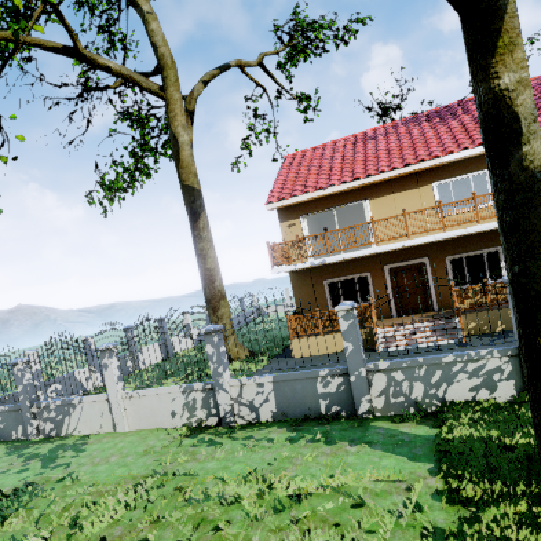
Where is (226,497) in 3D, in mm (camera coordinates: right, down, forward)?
(-673, 3420, 6282)

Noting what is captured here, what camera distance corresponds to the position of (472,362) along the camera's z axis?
8.75 metres

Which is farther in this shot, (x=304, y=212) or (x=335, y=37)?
(x=335, y=37)

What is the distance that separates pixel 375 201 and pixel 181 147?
851 cm

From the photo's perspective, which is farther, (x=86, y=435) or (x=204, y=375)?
(x=204, y=375)

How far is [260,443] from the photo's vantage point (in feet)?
27.5

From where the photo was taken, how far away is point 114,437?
10636mm

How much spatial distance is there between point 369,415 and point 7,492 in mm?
7515

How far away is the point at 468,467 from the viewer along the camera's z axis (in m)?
6.03

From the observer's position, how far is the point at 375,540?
462cm

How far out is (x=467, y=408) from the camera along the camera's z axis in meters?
8.40

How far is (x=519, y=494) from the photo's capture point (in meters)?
5.21

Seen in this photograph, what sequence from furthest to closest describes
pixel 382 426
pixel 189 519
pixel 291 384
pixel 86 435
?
pixel 86 435, pixel 291 384, pixel 382 426, pixel 189 519

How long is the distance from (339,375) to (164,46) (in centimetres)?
1649

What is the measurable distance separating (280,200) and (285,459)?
14.2 metres

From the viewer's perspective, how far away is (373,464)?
6.64 m

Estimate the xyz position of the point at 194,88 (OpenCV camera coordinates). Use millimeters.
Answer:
(-3607, -8296, 21057)

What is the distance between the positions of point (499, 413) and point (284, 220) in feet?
45.6

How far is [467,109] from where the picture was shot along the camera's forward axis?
69.4 feet

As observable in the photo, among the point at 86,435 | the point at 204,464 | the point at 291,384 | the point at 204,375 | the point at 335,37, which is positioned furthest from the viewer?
the point at 335,37

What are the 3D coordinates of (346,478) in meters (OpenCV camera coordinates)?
(1.07, 3.00, 6.15)

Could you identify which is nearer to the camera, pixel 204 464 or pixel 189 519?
pixel 189 519

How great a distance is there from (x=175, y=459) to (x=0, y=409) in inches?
305
